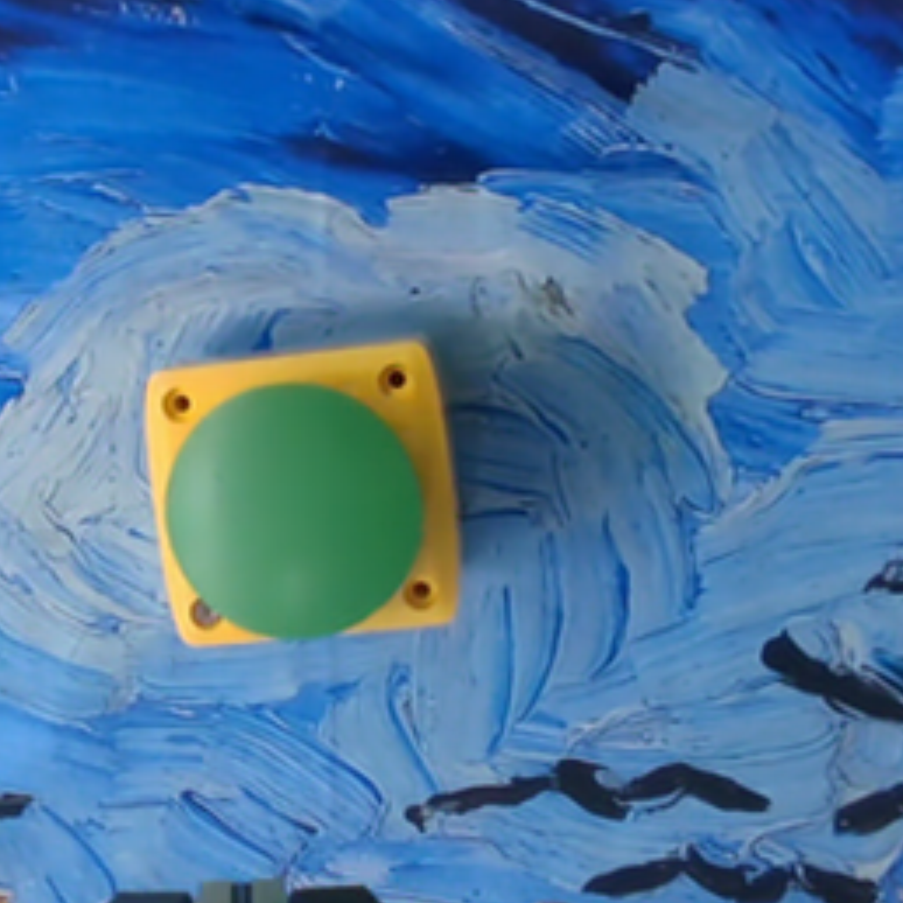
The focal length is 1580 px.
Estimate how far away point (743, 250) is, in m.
0.42
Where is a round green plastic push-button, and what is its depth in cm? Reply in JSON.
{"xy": [295, 491], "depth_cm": 35.6}
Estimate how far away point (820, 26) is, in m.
0.41
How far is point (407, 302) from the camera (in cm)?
43.0
